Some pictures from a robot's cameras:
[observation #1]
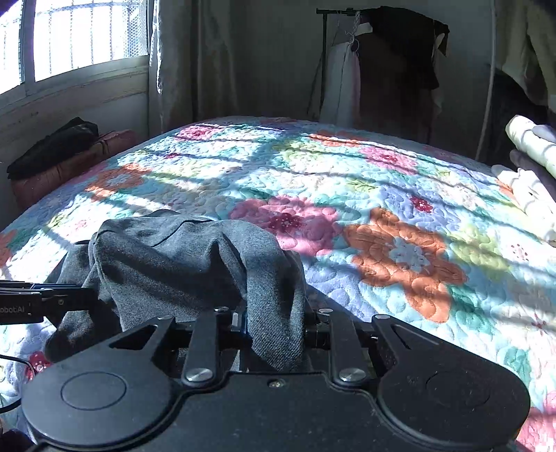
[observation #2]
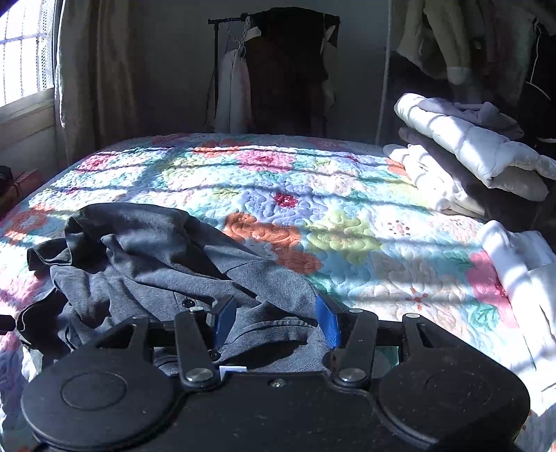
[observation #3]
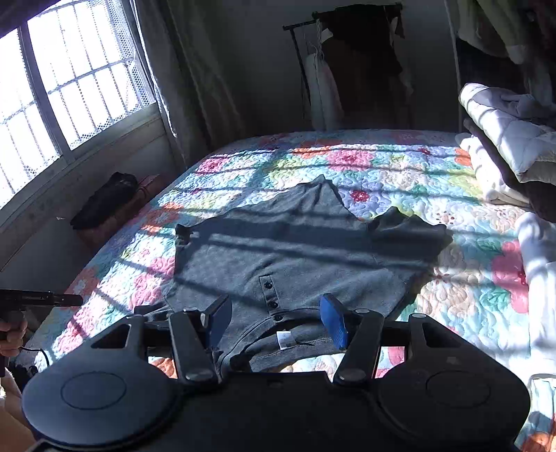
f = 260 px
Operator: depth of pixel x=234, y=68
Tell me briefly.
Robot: Somewhere near 1.258 meters.
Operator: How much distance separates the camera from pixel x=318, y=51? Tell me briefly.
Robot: Looks like 0.931 meters.
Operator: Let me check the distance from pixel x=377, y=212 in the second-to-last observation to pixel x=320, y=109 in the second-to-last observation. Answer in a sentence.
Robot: It comes to 0.781 meters.
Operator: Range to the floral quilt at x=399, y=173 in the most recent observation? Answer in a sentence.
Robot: I'd estimate 0.629 meters.
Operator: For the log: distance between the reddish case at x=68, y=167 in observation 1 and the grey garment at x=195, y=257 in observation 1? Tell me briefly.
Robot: Straight line: 0.669 meters.
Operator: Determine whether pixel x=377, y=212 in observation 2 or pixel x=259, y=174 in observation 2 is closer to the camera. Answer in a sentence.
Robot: Pretty sure it's pixel x=377, y=212 in observation 2.
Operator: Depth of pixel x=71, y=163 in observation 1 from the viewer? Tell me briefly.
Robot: 0.532 meters.
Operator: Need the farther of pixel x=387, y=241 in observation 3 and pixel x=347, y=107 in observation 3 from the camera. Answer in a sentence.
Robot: Pixel x=347, y=107 in observation 3 is deeper.
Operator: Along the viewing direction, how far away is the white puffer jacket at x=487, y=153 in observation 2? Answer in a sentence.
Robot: It's about 0.321 meters away.
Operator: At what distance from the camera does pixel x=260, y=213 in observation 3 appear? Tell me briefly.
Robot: Close to 0.648 meters.
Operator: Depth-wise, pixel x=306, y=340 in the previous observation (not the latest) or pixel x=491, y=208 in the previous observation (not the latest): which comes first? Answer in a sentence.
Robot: Pixel x=306, y=340 in the previous observation (not the latest) is closest.
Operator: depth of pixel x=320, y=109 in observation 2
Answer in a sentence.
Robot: It's 1.027 meters away.
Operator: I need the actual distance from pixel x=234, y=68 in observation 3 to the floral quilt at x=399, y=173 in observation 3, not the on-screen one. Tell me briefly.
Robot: About 1.188 meters.
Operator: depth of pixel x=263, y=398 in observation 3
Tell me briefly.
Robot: About 0.051 meters.
